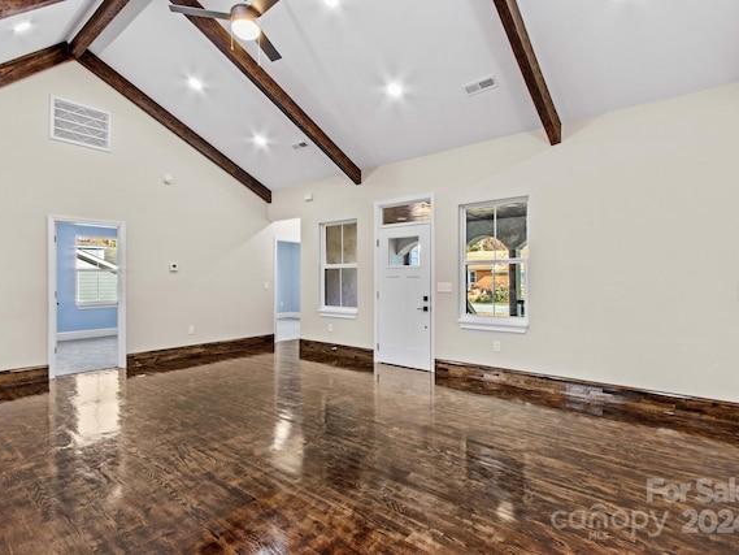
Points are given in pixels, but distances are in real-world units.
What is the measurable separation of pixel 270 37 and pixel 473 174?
279 centimetres

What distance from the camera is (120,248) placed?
5.85 meters

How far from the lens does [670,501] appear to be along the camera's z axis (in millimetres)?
2342

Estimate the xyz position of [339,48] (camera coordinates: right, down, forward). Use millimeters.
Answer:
(-307, -2331, 4173)

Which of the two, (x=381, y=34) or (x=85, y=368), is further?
(x=85, y=368)

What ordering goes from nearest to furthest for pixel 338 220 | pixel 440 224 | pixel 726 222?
pixel 726 222 < pixel 440 224 < pixel 338 220

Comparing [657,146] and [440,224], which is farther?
[440,224]

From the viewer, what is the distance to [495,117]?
4.61m

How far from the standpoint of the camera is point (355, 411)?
154 inches

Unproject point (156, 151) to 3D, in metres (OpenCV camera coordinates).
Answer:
(-3.22, -1.90, 6.15)

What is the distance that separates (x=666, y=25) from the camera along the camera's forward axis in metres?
3.27

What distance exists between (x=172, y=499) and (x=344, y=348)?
4.31 metres

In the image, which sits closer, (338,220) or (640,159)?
(640,159)

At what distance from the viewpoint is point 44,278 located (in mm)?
5070

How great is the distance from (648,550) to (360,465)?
160 cm

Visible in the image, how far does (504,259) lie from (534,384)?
1.48 metres

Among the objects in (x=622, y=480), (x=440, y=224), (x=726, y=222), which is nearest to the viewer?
(x=622, y=480)

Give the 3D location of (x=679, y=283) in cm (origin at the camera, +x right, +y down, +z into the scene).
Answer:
(289, 6, 385)

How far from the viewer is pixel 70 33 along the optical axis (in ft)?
15.8

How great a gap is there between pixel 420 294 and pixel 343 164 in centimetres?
219

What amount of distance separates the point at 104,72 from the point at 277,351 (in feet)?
15.6

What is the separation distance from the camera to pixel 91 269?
28.3ft

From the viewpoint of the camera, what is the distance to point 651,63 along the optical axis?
11.8 feet
